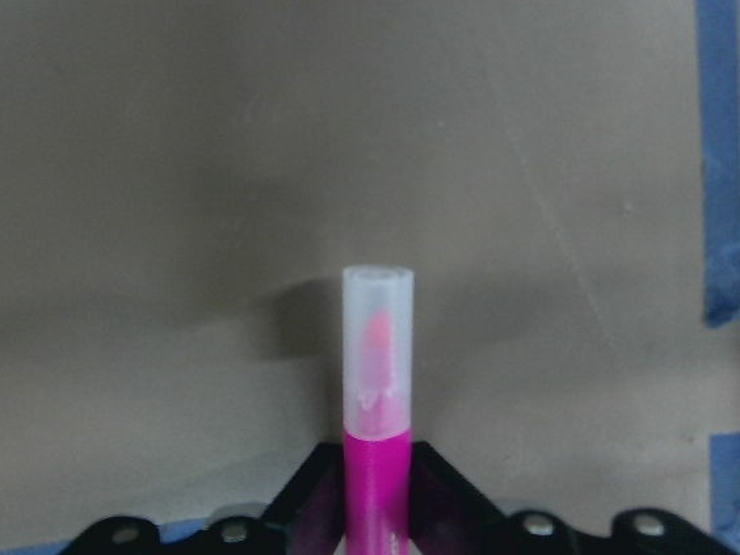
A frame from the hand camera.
In this image, how far are the gripper's fingertips from the pen at pixel (373,441)? 2.9 cm
